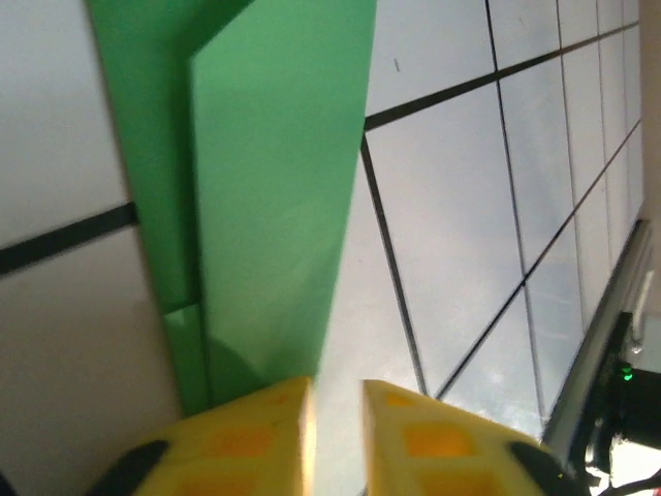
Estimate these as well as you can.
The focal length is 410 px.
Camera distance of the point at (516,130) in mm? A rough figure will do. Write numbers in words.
One hundred ninety-five millimetres.
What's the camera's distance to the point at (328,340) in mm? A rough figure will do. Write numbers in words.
One hundred seven millimetres.
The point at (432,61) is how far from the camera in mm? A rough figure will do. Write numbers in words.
One hundred thirty-eight millimetres.
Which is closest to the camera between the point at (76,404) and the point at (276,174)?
The point at (76,404).
